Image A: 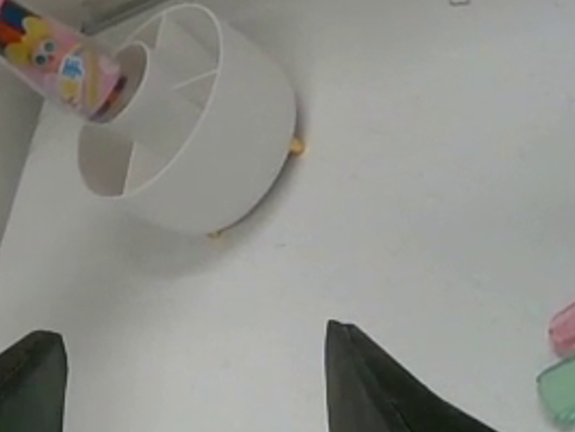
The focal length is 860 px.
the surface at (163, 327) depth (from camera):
0.62 m
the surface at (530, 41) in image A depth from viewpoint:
0.51 m
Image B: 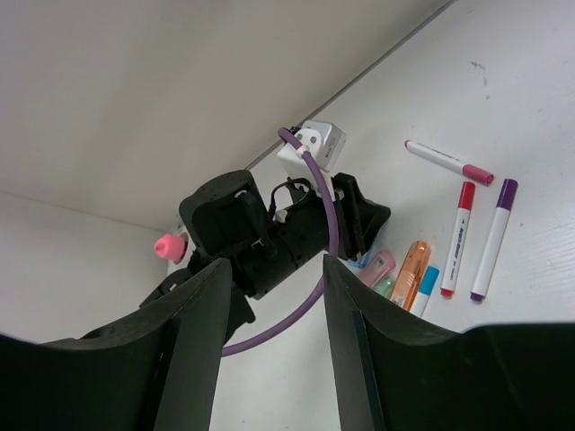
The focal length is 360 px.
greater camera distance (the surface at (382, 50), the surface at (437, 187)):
the surface at (382, 50)
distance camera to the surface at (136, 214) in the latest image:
0.96 m
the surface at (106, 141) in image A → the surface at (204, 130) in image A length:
0.10 m
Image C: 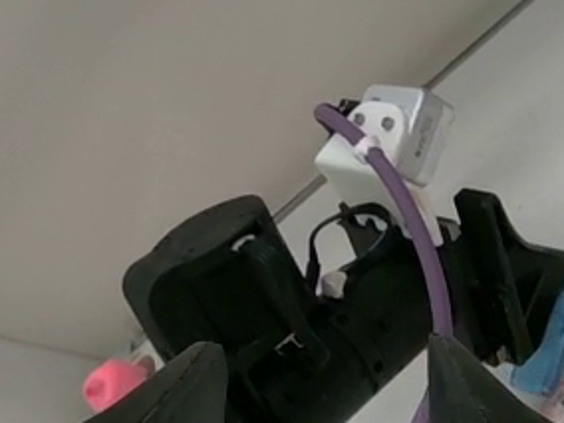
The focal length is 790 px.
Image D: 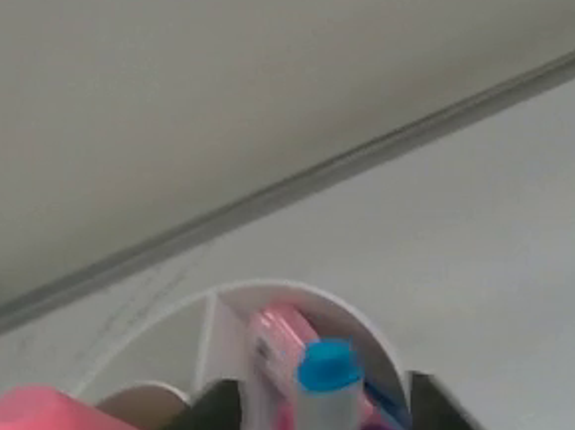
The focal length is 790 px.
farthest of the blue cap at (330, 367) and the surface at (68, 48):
the surface at (68, 48)
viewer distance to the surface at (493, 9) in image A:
0.53 m
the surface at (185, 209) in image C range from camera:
0.84 m
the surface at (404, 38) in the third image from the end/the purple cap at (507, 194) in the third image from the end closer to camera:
the purple cap at (507, 194) in the third image from the end
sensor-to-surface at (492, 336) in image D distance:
0.29 m
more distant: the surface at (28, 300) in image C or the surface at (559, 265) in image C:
the surface at (28, 300) in image C
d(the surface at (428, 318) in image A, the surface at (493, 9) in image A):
0.20 m
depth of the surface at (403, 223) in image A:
0.51 m
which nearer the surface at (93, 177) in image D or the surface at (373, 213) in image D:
the surface at (373, 213) in image D
